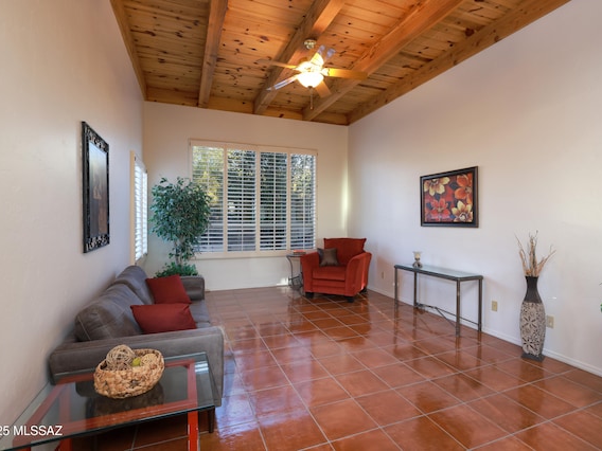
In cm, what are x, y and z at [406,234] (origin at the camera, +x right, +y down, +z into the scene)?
(163, 14, 499)

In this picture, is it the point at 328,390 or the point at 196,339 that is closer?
the point at 196,339

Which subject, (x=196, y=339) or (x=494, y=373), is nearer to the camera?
(x=196, y=339)

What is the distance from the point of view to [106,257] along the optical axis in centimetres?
289

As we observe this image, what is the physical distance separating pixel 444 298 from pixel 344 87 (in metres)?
3.30

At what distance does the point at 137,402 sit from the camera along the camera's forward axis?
151 cm

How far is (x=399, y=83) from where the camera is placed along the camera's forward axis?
16.7 feet

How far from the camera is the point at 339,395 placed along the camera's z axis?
2449mm

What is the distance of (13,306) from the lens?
140 cm

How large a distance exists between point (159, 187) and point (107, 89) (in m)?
2.20

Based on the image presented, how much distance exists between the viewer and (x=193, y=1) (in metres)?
3.24

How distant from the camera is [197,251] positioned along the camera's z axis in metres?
5.69

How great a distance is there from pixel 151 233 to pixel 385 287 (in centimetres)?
400

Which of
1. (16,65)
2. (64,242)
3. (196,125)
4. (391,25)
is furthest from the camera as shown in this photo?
(196,125)

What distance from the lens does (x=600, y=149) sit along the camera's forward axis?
8.73 feet

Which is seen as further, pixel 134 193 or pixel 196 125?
pixel 196 125

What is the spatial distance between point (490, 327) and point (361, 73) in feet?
10.5

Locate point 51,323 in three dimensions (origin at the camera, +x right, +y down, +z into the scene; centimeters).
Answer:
(-133, 52, 179)

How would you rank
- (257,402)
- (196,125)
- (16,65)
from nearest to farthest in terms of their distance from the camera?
1. (16,65)
2. (257,402)
3. (196,125)

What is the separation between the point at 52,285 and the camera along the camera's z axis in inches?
70.7

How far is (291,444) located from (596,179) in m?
3.14

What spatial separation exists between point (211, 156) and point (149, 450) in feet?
15.4

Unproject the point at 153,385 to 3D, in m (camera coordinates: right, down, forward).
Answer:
(-0.72, 0.78, 1.61)
